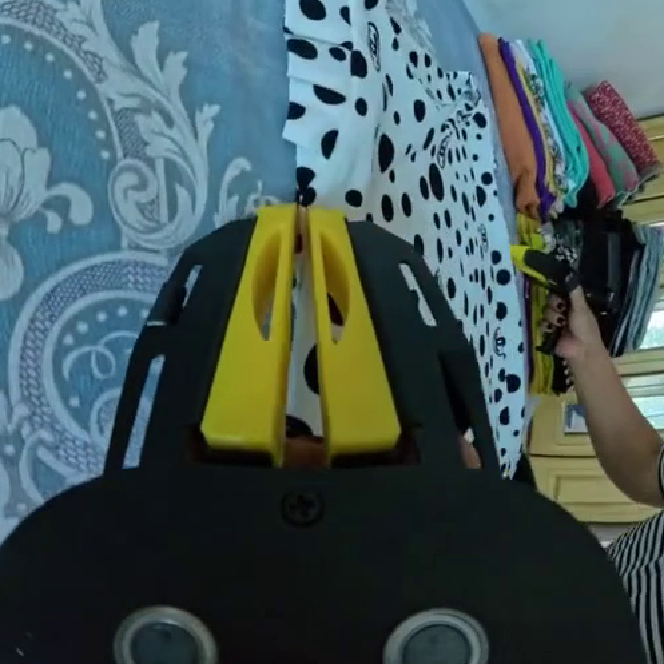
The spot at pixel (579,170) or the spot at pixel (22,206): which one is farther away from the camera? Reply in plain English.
The spot at pixel (579,170) lies farther out.
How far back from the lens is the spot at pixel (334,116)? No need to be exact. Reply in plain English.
It's about 8in away.
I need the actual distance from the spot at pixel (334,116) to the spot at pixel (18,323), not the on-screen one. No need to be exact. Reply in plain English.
It comes to 8in.
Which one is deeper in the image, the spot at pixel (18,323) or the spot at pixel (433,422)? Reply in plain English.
The spot at pixel (18,323), it's more distant.
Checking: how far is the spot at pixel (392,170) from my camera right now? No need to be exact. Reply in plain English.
It's 12in away.
